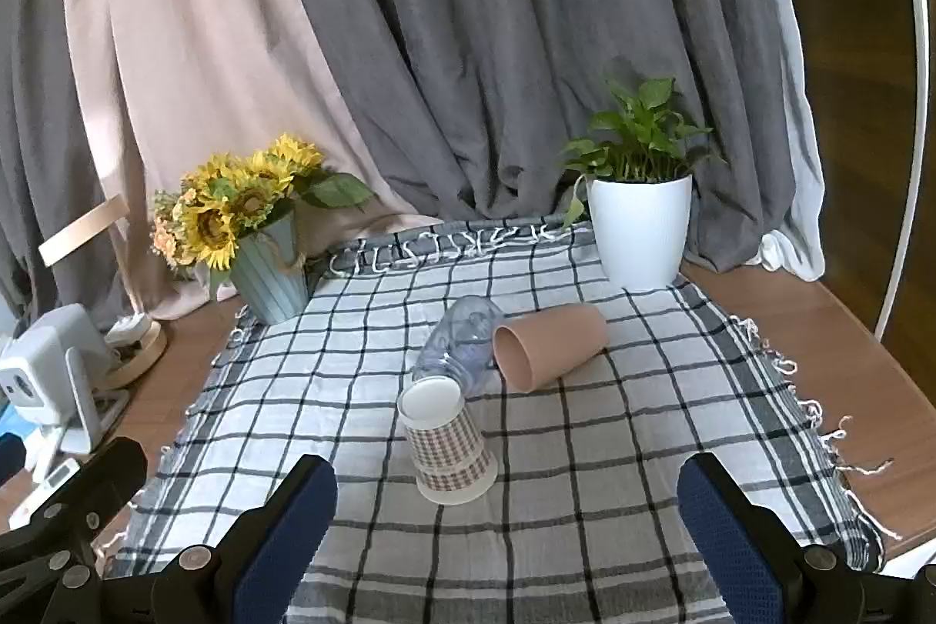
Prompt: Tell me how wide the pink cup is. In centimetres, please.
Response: 7.1

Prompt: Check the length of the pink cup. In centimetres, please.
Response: 12.5

